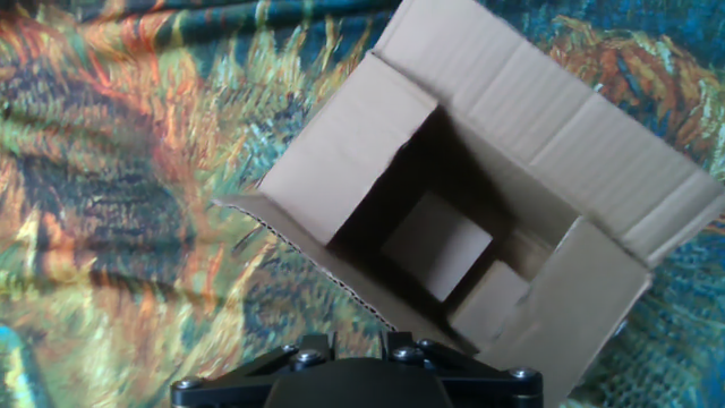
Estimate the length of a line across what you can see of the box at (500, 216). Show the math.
Real size ≈ 20.3 cm
Edge pixels: (336, 94), (626, 311)
Size in the image = √((626 − 336)² + (311 − 94)²) = 362 px
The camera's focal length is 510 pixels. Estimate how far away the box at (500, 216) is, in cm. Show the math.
Distance = focal length × real size ÷ size in the image = 510 × 20.3 ÷ 362 = 28.6 cm
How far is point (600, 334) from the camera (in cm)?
27.7
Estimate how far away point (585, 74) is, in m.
0.434
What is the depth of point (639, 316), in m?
0.410
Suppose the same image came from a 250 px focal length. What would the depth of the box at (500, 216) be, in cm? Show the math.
Distance = focal length × real size ÷ size in the image = 250 × 20.3 ÷ 362 = 14.0 cm
